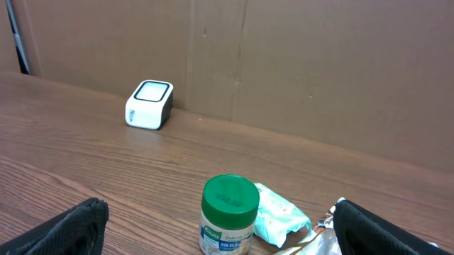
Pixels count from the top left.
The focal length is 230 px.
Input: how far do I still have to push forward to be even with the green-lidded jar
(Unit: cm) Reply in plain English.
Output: 12.4 cm forward.
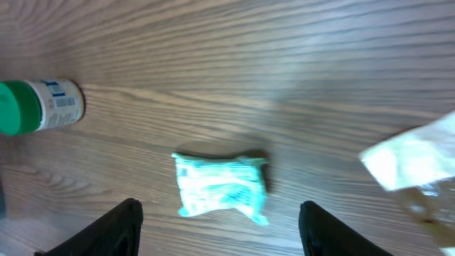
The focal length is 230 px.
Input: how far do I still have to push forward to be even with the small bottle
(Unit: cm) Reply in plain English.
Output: 19.5 cm forward.
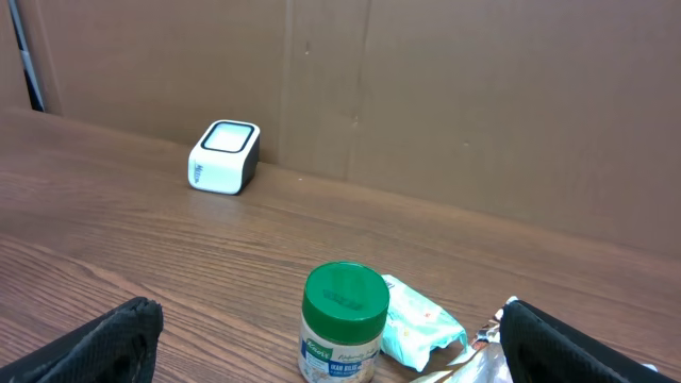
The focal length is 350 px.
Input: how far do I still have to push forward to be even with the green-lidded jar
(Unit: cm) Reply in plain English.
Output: 12.4 cm forward.
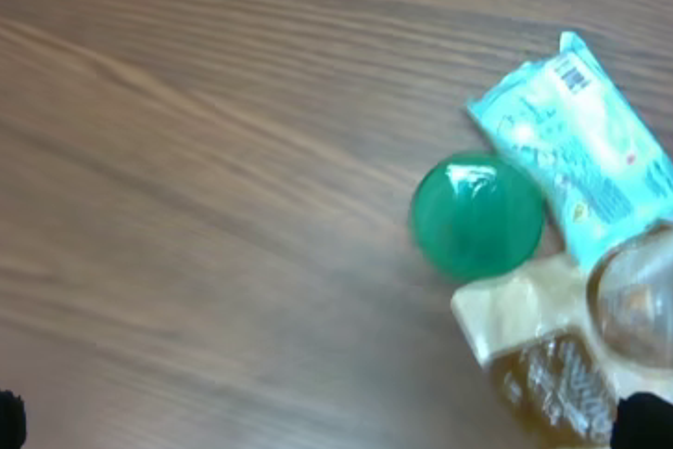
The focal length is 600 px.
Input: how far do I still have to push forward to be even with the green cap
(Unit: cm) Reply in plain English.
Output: 19.3 cm forward.
